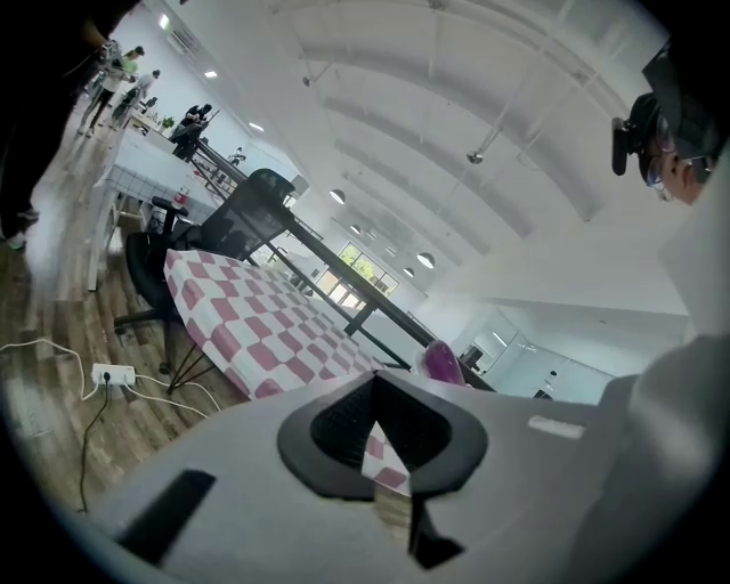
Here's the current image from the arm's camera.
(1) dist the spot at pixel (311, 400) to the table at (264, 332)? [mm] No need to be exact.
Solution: roughly 502 mm
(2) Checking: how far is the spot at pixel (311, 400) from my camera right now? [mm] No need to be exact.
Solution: Depth: 72 mm.
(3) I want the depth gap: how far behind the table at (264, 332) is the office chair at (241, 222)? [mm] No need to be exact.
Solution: Estimated 391 mm.
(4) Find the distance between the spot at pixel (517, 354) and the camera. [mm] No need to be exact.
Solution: Depth: 3211 mm.
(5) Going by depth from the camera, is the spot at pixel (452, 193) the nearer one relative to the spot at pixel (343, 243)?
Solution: Yes
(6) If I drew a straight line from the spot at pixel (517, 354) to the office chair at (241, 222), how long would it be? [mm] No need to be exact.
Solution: I get 5251 mm.
